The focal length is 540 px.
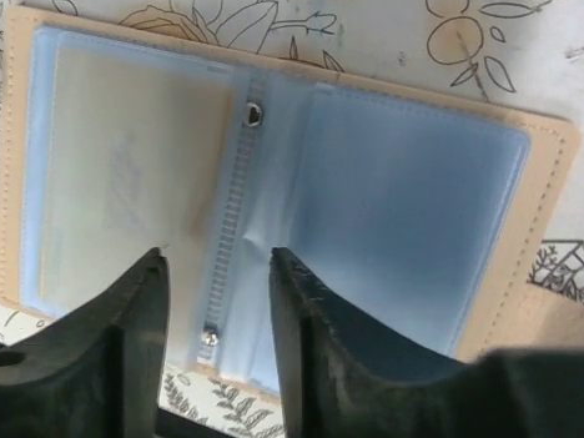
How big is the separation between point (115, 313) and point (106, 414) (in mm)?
22

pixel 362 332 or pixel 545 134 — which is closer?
pixel 362 332

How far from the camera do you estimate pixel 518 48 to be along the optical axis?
133 millimetres

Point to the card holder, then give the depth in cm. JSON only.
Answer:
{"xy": [412, 201], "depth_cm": 14.7}

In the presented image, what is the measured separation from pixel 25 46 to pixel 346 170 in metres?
0.101

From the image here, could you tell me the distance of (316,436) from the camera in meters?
0.085

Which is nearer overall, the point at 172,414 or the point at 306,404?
the point at 306,404

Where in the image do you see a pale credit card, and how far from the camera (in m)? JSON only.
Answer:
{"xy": [112, 176], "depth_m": 0.162}

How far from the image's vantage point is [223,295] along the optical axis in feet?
0.544

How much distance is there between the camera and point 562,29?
13.0 cm

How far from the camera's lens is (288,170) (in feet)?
0.488

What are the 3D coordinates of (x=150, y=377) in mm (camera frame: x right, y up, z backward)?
(-31, -34, -116)

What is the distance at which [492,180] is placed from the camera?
0.468 ft

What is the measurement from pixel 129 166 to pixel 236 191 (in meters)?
0.035

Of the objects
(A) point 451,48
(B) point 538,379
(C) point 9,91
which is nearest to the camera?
(B) point 538,379

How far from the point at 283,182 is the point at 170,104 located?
0.129 ft

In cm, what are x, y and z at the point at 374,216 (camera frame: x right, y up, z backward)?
(2.2, 0.1, -14.9)

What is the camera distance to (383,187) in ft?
0.481

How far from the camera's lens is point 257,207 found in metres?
0.154
